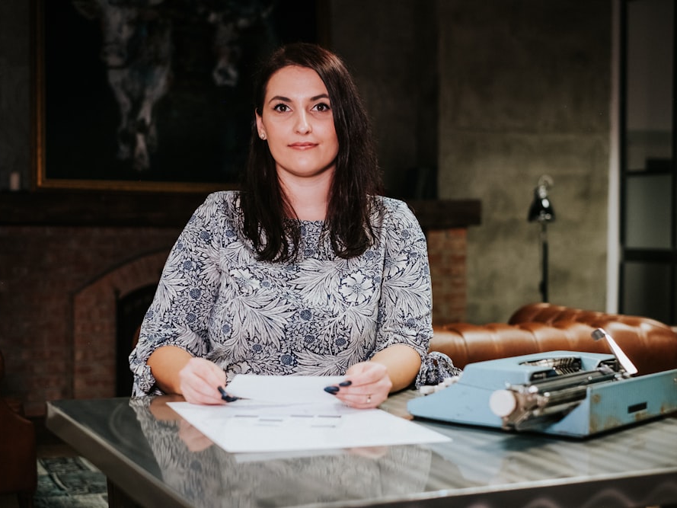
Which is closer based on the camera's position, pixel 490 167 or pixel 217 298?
pixel 217 298

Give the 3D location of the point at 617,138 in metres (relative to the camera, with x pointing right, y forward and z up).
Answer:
(2.33, 7.52, 0.96)

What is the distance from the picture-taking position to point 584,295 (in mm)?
7289

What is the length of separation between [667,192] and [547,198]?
1.42 meters

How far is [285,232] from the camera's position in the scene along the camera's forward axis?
1.88 metres

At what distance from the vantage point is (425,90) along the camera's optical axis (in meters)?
6.89

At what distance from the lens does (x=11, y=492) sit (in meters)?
3.58

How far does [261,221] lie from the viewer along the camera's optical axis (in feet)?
6.21

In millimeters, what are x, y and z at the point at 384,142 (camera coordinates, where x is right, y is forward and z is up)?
(348, 6867, 846)

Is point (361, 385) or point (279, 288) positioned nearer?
point (361, 385)

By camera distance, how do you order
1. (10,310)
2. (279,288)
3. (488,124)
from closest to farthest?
1. (279,288)
2. (10,310)
3. (488,124)

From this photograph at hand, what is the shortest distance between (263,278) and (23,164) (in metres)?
4.55

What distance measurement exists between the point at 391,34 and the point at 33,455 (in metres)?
4.37

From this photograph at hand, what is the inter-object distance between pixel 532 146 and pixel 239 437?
20.1 feet

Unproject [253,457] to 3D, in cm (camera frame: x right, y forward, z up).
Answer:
(-11, 114, -26)

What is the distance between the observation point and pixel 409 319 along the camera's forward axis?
6.04ft

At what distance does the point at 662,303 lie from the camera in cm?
732

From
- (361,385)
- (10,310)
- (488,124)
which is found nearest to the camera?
(361,385)

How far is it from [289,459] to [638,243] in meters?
6.87

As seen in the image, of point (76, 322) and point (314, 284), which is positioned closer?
point (314, 284)

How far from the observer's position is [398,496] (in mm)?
960

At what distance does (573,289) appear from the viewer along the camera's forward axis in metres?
7.23

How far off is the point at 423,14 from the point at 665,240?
271 centimetres
